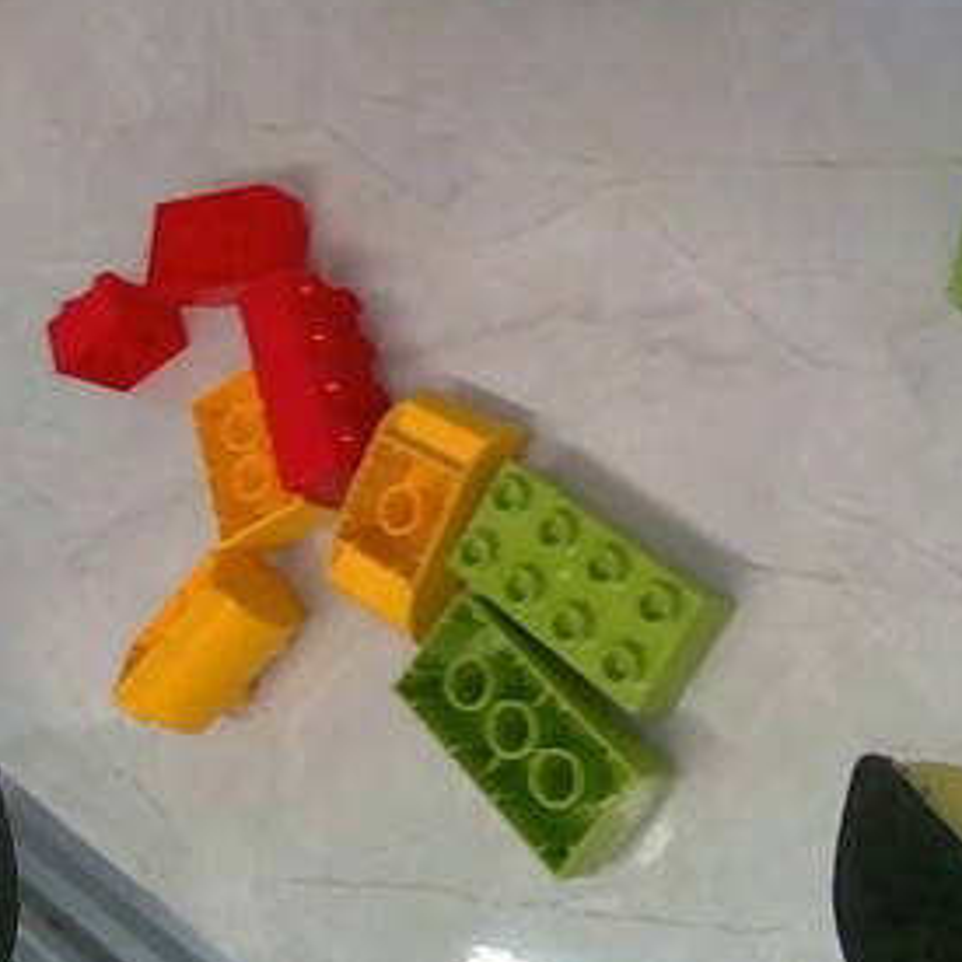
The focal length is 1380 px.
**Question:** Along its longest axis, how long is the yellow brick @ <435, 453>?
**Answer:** 5.7 centimeters

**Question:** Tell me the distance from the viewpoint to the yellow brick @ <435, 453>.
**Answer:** 35.7 centimeters

